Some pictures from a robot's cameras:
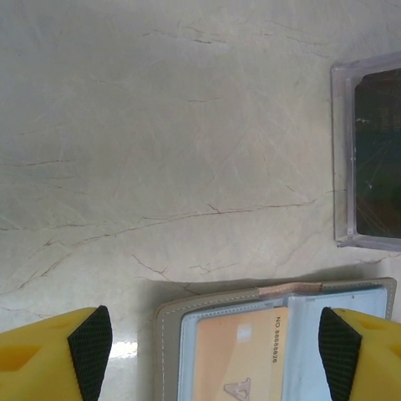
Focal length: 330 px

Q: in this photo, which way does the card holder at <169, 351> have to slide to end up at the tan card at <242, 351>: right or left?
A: Right.
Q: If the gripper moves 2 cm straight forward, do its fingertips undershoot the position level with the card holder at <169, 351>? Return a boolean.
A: True
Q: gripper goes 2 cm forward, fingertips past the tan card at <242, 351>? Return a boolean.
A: False
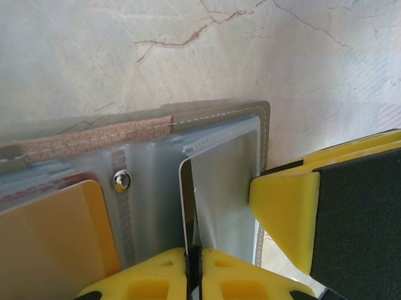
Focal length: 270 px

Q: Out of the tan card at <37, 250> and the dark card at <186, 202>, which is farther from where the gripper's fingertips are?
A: The tan card.
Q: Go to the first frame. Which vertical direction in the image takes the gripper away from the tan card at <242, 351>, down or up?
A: Up.
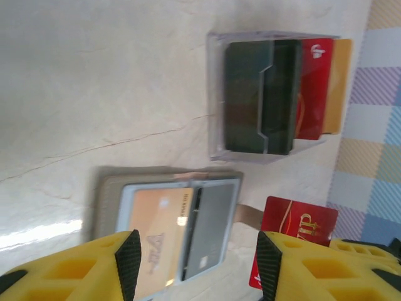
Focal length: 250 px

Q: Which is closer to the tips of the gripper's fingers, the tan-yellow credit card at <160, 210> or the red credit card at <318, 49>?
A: The tan-yellow credit card.
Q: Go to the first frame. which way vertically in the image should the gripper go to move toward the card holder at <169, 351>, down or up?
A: Down.
